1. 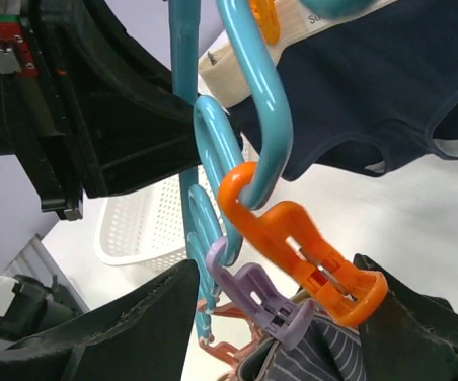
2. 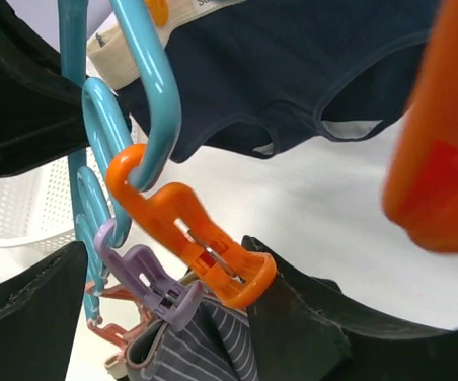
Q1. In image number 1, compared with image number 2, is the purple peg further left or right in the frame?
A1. right

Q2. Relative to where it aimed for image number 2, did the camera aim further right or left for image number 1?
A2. left

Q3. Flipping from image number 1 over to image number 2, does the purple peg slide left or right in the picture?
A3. left

